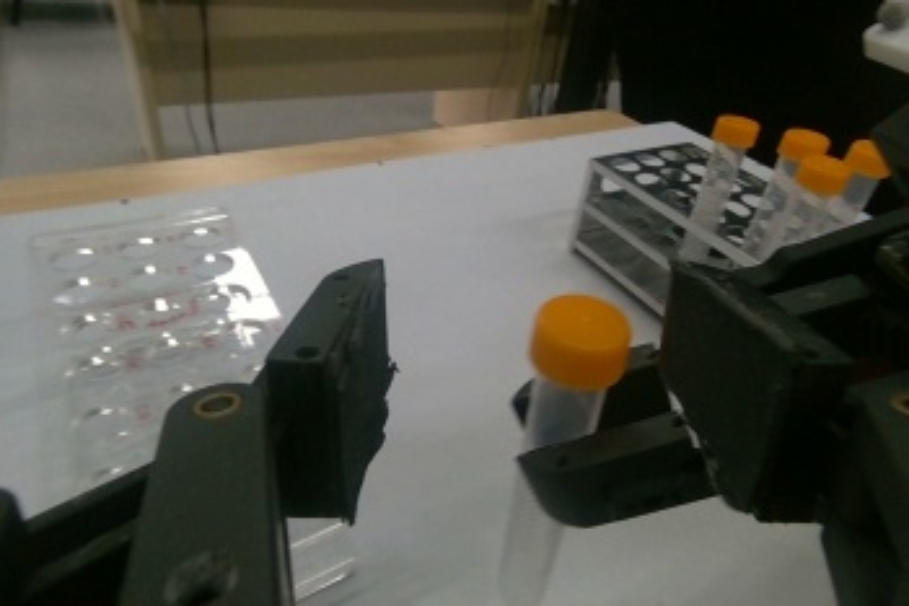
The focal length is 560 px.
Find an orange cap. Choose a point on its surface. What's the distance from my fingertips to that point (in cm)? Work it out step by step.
Where the fingertips would meet: at (518, 305), depth ≈ 11.2 cm
Orange cap: at (581, 327), depth ≈ 11.9 cm
Forward = object depth − fingertip depth = 11.9 − 11.2 = 0.7 cm
Right of the fingertips ≈ 1.4 cm
Down from the fingertips ≈ 0.5 cm
Straight-line distance = √(forward² + right² + down²) = √(0.7² + 1.4² + 0.5²) = 1.6 cm
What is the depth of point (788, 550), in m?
0.240
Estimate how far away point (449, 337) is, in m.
0.323
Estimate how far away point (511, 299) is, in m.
0.361
